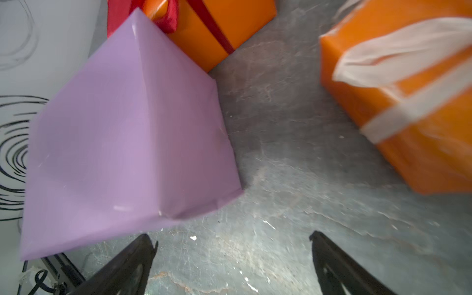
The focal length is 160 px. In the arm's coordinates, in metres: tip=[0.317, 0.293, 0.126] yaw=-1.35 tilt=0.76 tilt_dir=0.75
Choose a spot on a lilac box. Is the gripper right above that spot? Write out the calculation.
Lilac box: pixel (128, 142)
Where the gripper would land: (273, 208)
Offset right in the image ≈ -0.079 m
Offset up in the image ≈ 0.058 m
Image right, in the arm's axes = (cos(yaw), sin(yaw)) = (cos(-1.35), sin(-1.35)) = (0.219, -0.976)
Image up, in the arm's axes = (-sin(yaw), cos(yaw)) = (0.976, 0.219)
Move = offset right × image right + offset up × image up = -0.079 × (0.219, -0.976) + 0.058 × (0.976, 0.219) = (0.039, 0.090) m
Goal = tip + move = (0.317, 0.293) + (0.039, 0.090) = (0.356, 0.383) m
Distance to move = √(0.039² + 0.090²) = 0.098 m
Lined up (within 0.02 m)? 0.098 ≥ 0.02, so no
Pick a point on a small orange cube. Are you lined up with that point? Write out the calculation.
Small orange cube: pixel (408, 115)
Where the gripper would land: (273, 208)
Offset right in the image ≈ 0.098 m
Offset up in the image ≈ 0.068 m
Image right, in the arm's axes = (cos(yaw), sin(yaw)) = (cos(-1.35), sin(-1.35)) = (0.219, -0.976)
Image up, in the arm's axes = (-sin(yaw), cos(yaw)) = (0.976, 0.219)
Move = offset right × image right + offset up × image up = 0.098 × (0.219, -0.976) + 0.068 × (0.976, 0.219) = (0.088, -0.081) m
Goal = tip + move = (0.317, 0.293) + (0.088, -0.081) = (0.405, 0.212) m
Distance to move = √(0.088² + (-0.081)²) = 0.120 m
Lined up (within 0.02 m)? 0.120 ≥ 0.02, so no
